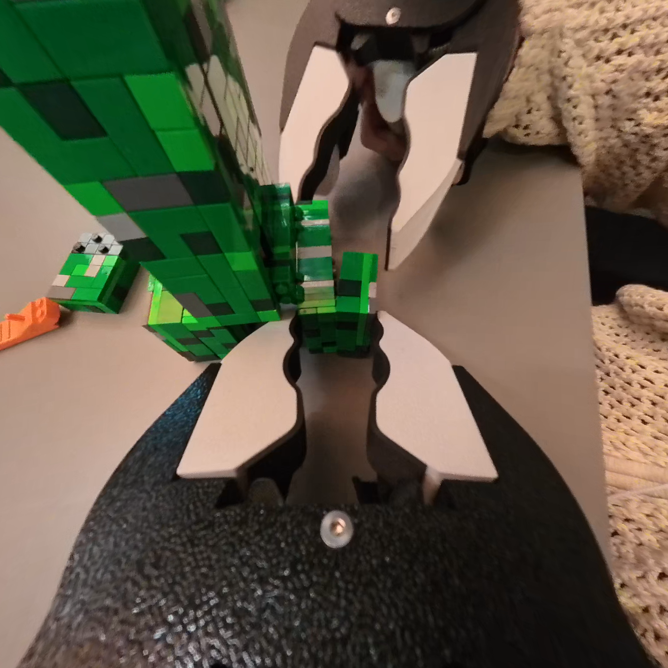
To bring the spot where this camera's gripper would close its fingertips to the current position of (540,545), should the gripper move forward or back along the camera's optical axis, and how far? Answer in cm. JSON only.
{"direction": "back", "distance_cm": 9.3}

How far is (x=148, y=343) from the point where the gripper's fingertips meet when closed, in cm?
11.3

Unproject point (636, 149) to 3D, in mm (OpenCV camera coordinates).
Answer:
(212, -129, 197)

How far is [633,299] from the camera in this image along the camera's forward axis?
8.13 inches

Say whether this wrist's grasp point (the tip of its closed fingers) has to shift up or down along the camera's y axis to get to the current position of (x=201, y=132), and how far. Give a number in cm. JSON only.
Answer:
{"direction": "up", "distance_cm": 2.8}

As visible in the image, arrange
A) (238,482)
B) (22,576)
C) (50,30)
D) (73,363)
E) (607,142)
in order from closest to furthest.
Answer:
(50,30)
(238,482)
(22,576)
(73,363)
(607,142)

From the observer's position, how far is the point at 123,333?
16.9 cm

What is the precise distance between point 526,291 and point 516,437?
136mm

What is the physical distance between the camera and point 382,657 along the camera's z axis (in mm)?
37

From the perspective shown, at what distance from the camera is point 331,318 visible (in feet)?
0.39

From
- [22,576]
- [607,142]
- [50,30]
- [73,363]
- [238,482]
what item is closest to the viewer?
[50,30]

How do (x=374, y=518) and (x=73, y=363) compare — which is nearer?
(x=374, y=518)

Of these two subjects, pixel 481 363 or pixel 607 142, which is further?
pixel 607 142

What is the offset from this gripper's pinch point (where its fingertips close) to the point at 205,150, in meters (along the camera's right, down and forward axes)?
(-0.025, -0.026, -0.090)

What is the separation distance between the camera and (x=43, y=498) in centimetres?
13.4

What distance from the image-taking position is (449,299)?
172 millimetres

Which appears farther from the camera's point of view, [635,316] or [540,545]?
[635,316]

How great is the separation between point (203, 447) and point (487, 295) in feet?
0.56

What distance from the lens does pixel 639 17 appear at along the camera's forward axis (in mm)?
160

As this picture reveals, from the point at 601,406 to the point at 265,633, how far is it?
23.6cm

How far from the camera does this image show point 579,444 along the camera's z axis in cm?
13.8

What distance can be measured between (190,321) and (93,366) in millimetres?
92

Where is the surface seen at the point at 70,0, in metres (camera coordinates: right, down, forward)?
(-0.033, -0.042, 0.035)

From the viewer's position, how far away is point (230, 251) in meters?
0.08

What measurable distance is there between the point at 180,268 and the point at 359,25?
0.14 metres

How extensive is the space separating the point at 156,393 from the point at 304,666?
0.15m

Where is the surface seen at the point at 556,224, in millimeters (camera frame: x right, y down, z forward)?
(153, -75, 192)
